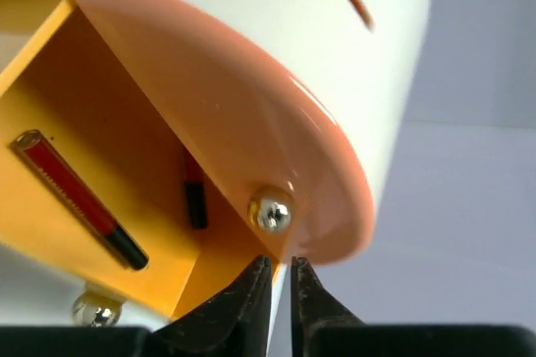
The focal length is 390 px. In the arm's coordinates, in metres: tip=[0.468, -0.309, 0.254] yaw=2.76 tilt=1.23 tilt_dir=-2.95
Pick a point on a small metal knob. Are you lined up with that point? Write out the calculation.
Small metal knob: at (93, 310)
Spot straight below the gripper: (49, 219)
Gap right in the picture ≈ -0.013 m, ignoring height (the point only appears right of the landing spot because of the viewpoint)
Gap up in the picture ≈ -0.038 m
Picture right, in the arm's axes = (cos(yaw), sin(yaw)) = (cos(2.76), sin(2.76)) = (-0.928, 0.372)
Picture up, in the arm's axes = (-sin(yaw), cos(yaw)) = (-0.372, -0.928)
Move = gap right × picture right + gap up × picture up = -0.013 × (-0.928, 0.372) + (-0.038) × (-0.372, -0.928) = (0.026, 0.030) m
Goal = tip + move = (0.468, -0.309) + (0.026, 0.030) = (0.494, -0.279) m
Distance to move = √(0.026² + 0.030²) = 0.040 m
Lined up (within 0.02 m)? 0.040 ≥ 0.02, so no
